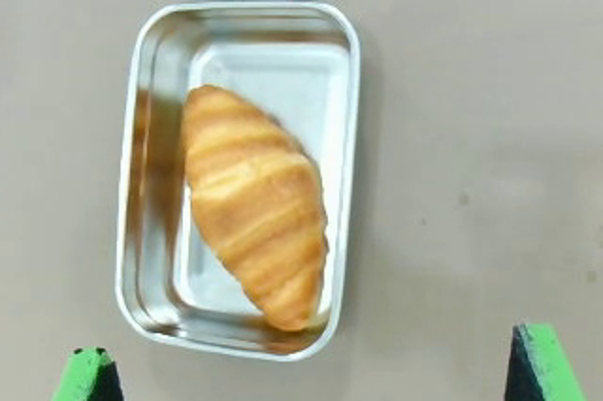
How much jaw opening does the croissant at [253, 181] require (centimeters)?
It's about 6.8 centimeters across.

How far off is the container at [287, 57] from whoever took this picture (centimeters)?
Roughly 39.3 centimeters from the viewpoint.

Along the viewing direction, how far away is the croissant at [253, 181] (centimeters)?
34.9 centimeters or so.

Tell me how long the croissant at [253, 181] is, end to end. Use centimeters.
Maybe 12.5 centimeters.

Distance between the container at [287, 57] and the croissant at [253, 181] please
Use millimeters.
It's about 87 millimeters.

